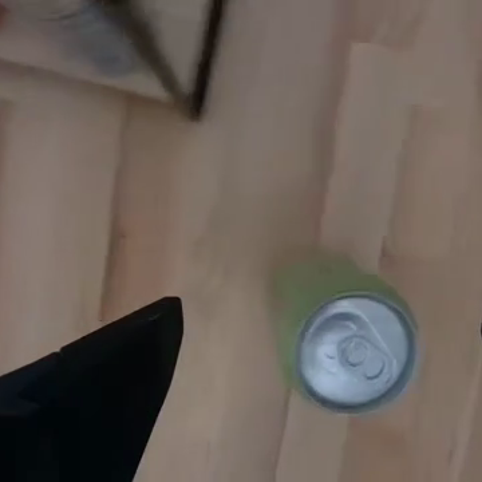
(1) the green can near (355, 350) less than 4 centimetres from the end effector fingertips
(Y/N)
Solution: N.
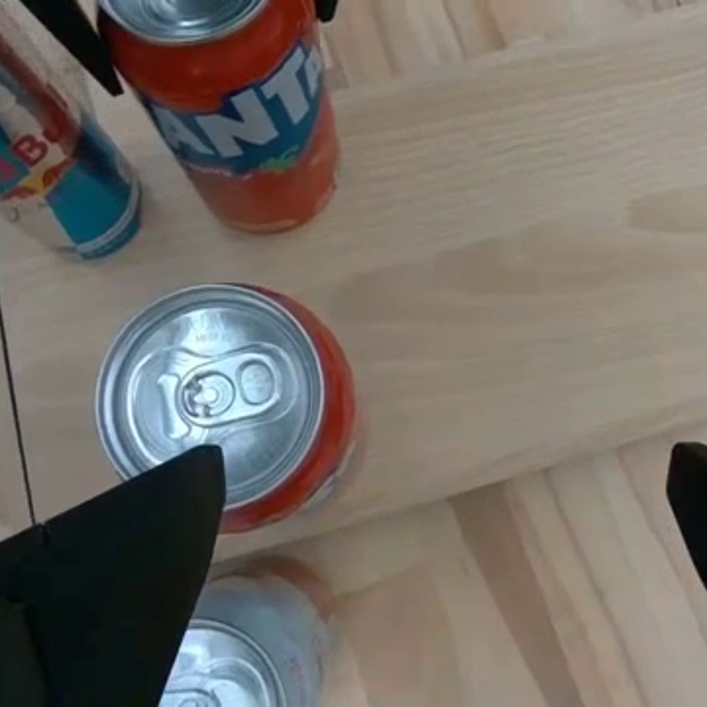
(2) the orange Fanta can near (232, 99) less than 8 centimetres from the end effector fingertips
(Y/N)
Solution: N.
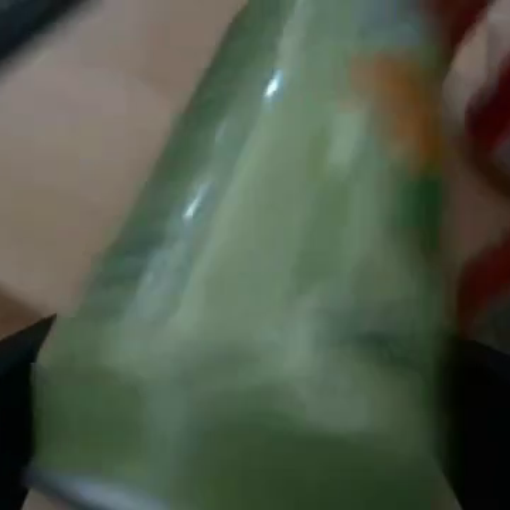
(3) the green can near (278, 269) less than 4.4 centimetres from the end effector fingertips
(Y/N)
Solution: Y.
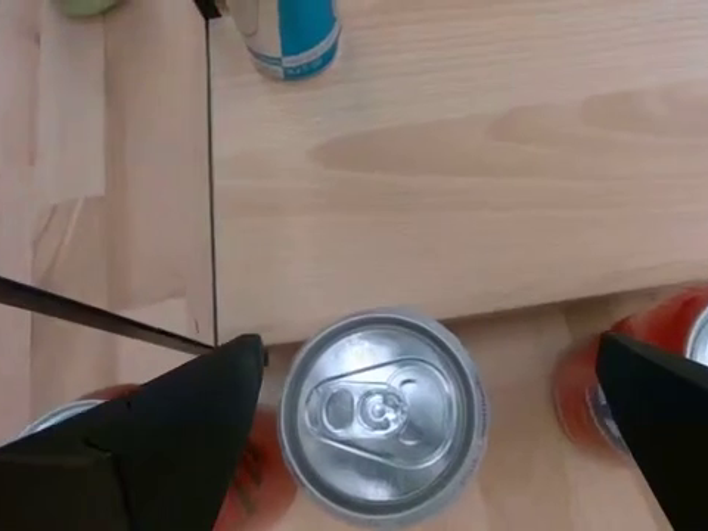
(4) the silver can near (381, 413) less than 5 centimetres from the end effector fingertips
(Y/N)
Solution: Y.
